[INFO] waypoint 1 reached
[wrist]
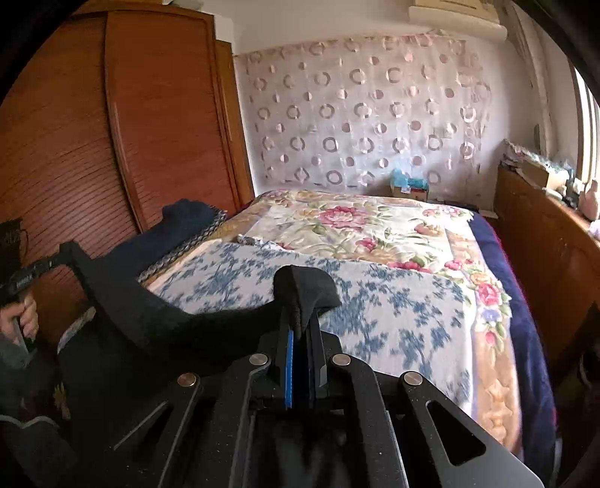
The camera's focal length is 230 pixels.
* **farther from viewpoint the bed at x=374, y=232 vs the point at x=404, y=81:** point at x=404, y=81
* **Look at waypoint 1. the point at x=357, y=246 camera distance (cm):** 102
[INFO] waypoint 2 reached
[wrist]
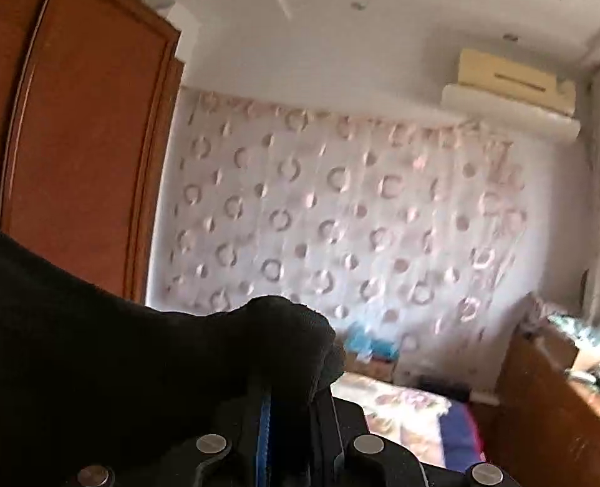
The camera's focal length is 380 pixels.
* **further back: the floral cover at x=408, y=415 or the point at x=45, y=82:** floral cover at x=408, y=415
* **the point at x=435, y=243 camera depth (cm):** 232
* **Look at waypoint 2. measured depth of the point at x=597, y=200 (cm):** 182
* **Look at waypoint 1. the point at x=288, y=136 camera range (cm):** 209
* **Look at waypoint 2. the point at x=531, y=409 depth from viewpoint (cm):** 171
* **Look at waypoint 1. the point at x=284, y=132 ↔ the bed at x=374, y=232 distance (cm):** 153
